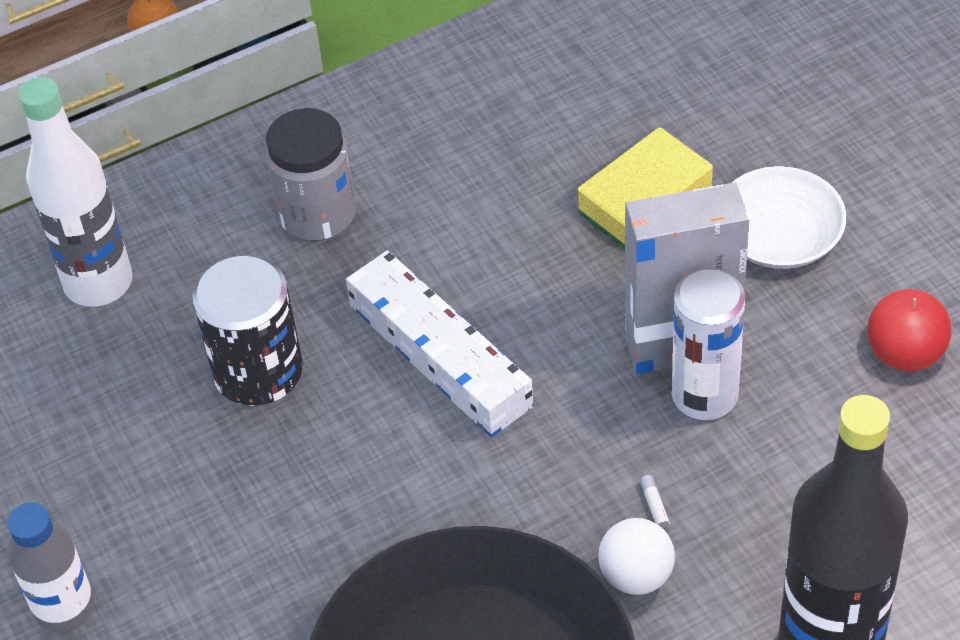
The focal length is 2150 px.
Depth reading at the can @ (248, 330)?
(A) 0.94 m
(B) 1.65 m
(C) 0.53 m
(D) 2.92 m
-> (B) 1.65 m
Give me the range from the camera to point (349, 282).
(A) 2.90 m
(B) 1.76 m
-> (B) 1.76 m
Distance of the ball @ (636, 556) from the lens?
(A) 6.90 m
(B) 0.75 m
(C) 3.29 m
(D) 1.57 m
-> (D) 1.57 m
What is the direct line distance between point (410, 357) and the can @ (248, 330)?
(A) 0.16 m
(B) 0.31 m
-> (A) 0.16 m
How far off is the jar @ (310, 174) from whoever took this picture?
(A) 1.77 m
(B) 0.38 m
(C) 0.82 m
-> (A) 1.77 m
the depth at point (542, 421)?
(A) 0.88 m
(B) 1.71 m
-> (B) 1.71 m
Please report the distance between the lens and point (51, 318).
(A) 1.80 m
(B) 1.01 m
-> (A) 1.80 m
